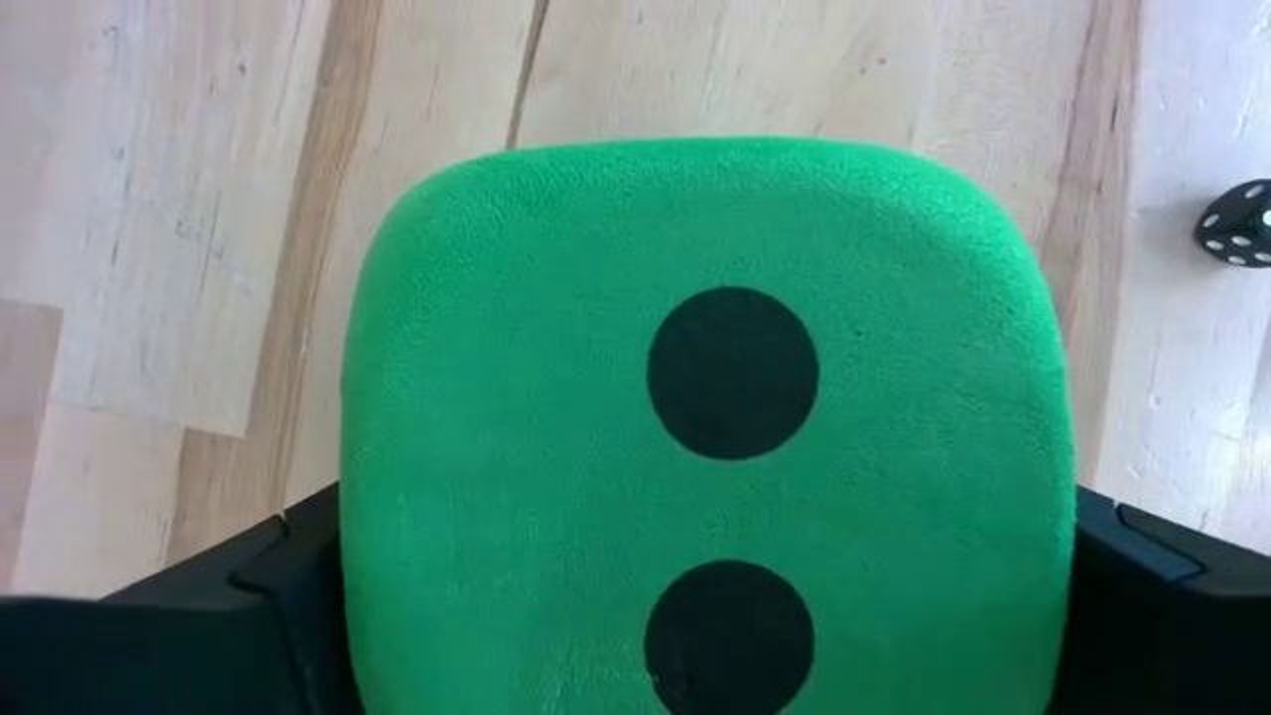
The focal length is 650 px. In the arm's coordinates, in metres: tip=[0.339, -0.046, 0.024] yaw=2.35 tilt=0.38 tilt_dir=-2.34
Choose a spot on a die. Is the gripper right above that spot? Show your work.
Die: pixel (1234, 227)
Going straight down, the gripper lands at: (694, 464)
Offset right in the image ≈ 0.118 m
Offset up in the image ≈ 0.047 m
Image right, in the arm's axes = (cos(yaw), sin(yaw)) = (cos(2.35), sin(2.35)) = (-0.703, 0.711)
Image up, in the arm's axes = (-sin(yaw), cos(yaw)) = (-0.711, -0.703)
Move = offset right · image right + offset up · image up = 0.118 · (-0.703, 0.711) + 0.047 · (-0.711, -0.703) = (-0.116, 0.051) m
Goal = tip + move = (0.339, -0.046) + (-0.116, 0.051) = (0.223, 0.005) m
Length of the move = √((-0.116)² + 0.051²) = 0.127 m
Lined up (within 0.02 m)? 0.127 ≥ 0.02, so no
